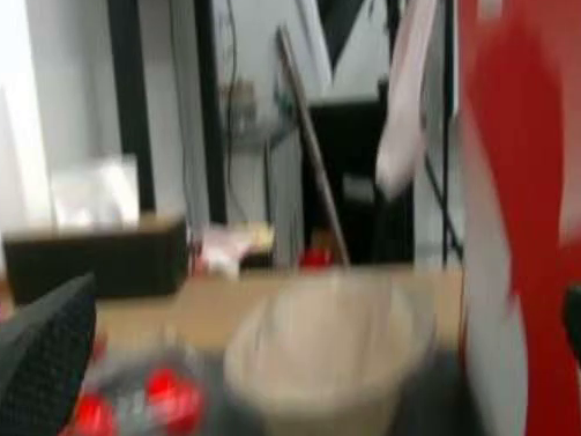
The estimated depth of the spot at pixel (88,423) from the camera is 41.4 cm.
The distance from the camera to the red-and-white takeout bag at (567,140) is 23.0 cm.
The range from the camera to the spot at pixel (129,79) is 93.8 cm.
Looking through the camera, the spot at pixel (302,177) is about 287.0 cm away.
Relative to the camera, the spot at pixel (320,371) sits at a depth of 43.6 cm.
The spot at pixel (20,138) appears at a camera distance of 79.9 cm.
The camera's distance to the spot at pixel (561,399) comes out to 23.9 cm.
Measured from the camera, the spot at pixel (141,95) is 95.7 cm away.
